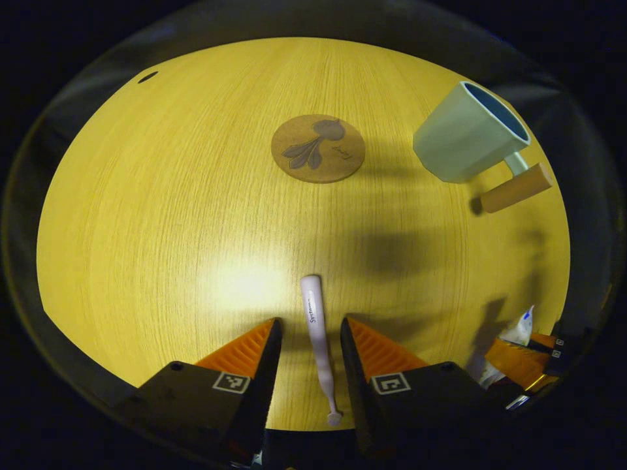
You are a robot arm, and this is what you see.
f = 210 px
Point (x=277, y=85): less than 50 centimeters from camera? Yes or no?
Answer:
yes
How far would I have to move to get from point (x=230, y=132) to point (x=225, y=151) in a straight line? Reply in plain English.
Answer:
The distance of point (x=230, y=132) from point (x=225, y=151) is about 3 centimeters.
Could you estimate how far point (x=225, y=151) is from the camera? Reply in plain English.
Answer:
In this image, the depth of point (x=225, y=151) is roughly 18 centimeters.
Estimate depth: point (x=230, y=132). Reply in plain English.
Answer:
The z-distance from the camera to point (x=230, y=132) is 19 centimeters.
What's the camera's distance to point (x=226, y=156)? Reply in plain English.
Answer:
The camera's distance to point (x=226, y=156) comes out to 18 centimeters.
